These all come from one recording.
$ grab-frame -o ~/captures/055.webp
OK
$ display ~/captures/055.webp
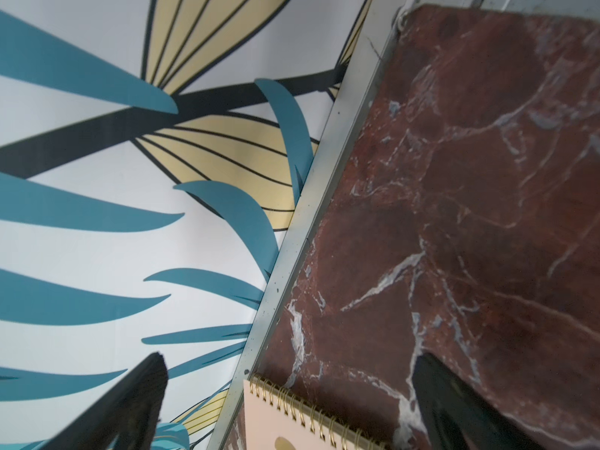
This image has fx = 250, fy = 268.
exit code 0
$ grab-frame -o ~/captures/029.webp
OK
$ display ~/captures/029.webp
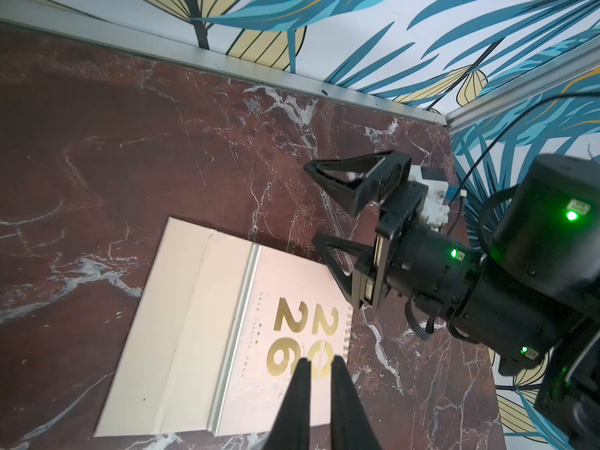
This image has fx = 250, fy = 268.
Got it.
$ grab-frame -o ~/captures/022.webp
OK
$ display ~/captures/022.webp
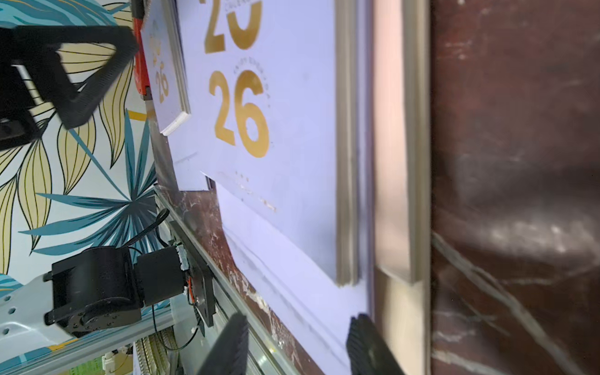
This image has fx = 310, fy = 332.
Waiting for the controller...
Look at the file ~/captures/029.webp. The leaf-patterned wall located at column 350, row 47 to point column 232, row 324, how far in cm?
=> 33.3
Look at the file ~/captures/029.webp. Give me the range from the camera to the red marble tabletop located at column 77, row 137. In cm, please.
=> 20.6
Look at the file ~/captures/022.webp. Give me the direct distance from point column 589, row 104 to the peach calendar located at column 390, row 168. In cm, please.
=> 4.6
